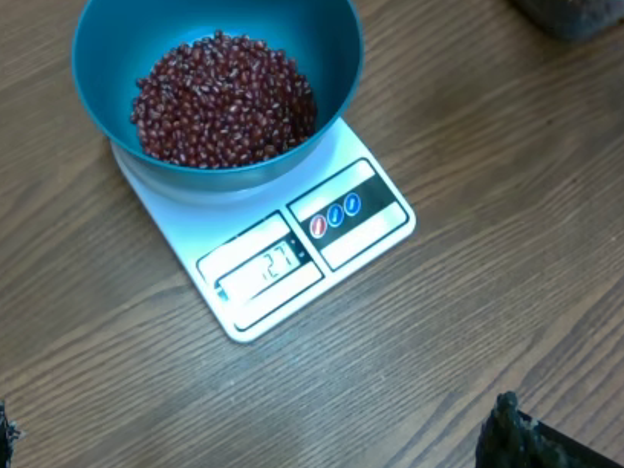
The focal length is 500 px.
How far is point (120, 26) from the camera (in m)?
0.31
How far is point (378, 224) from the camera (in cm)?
34.0
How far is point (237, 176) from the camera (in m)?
0.27
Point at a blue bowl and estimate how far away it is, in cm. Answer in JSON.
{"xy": [149, 14], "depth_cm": 32.5}
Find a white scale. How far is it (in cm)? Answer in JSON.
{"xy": [271, 242], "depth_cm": 33.3}
